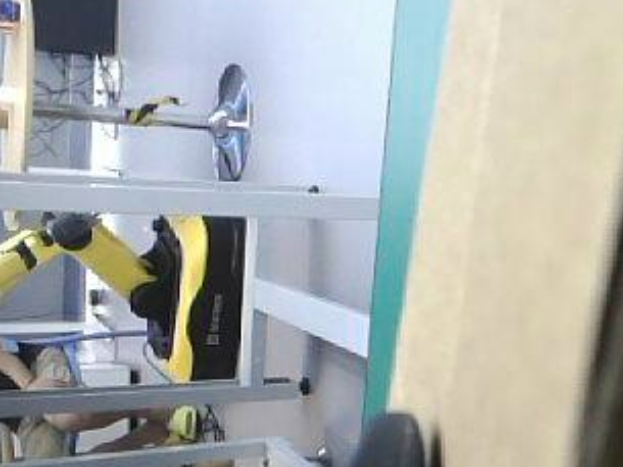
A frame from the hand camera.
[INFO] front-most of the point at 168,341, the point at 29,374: The point at 168,341
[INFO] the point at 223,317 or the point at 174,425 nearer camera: The point at 223,317
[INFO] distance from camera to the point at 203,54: 3.26 m
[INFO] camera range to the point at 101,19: 4.27 m
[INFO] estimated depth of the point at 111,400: 2.45 m
